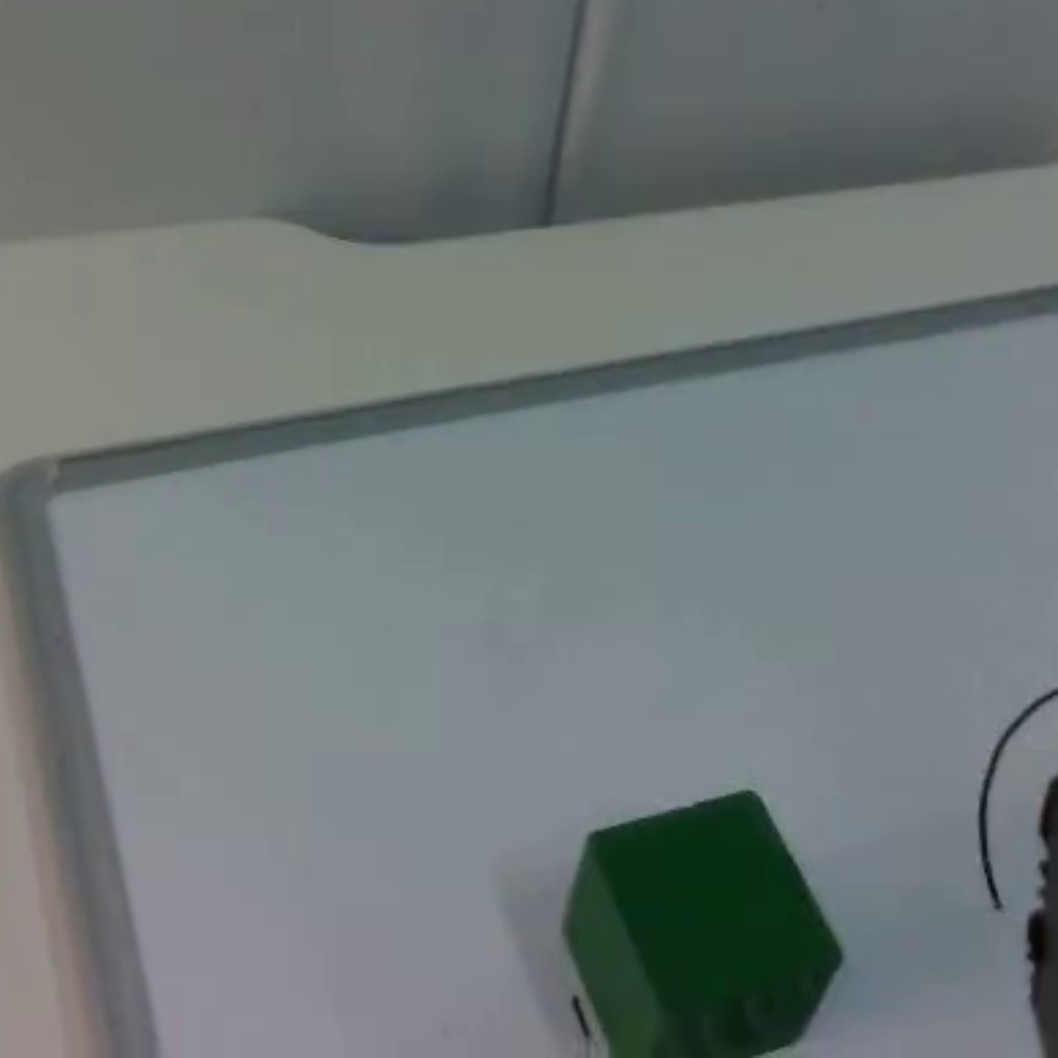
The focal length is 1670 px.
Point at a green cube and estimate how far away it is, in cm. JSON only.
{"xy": [707, 955], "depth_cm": 39.9}
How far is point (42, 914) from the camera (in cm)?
44.7
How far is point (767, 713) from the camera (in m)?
0.518
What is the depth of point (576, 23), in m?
0.672
